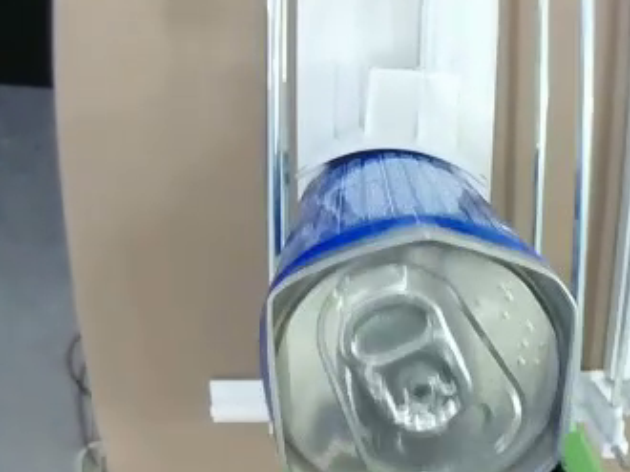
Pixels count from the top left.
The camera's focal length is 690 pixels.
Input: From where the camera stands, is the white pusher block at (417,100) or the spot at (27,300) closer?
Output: the white pusher block at (417,100)
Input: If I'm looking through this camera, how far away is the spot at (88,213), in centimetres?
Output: about 24.4 cm
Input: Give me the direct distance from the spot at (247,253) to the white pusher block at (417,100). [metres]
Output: about 0.079 m
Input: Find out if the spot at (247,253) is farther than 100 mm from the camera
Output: yes
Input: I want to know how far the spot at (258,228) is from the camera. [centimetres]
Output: about 24.2 cm
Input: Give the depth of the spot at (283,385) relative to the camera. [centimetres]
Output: about 9.9 cm
